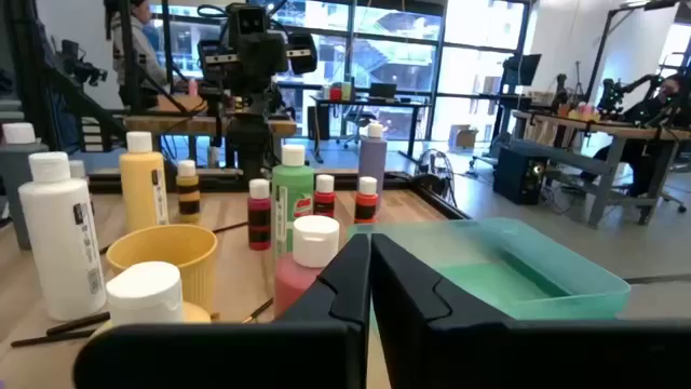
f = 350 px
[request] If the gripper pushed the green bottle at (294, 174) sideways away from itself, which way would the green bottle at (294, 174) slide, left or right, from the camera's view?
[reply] left
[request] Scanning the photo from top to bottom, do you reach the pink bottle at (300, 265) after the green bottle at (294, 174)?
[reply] yes
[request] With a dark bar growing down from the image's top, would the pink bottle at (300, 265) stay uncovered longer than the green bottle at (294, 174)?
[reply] yes
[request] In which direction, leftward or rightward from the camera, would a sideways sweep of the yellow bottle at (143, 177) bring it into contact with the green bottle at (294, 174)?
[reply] rightward
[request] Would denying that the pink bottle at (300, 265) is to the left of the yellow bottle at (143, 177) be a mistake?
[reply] no
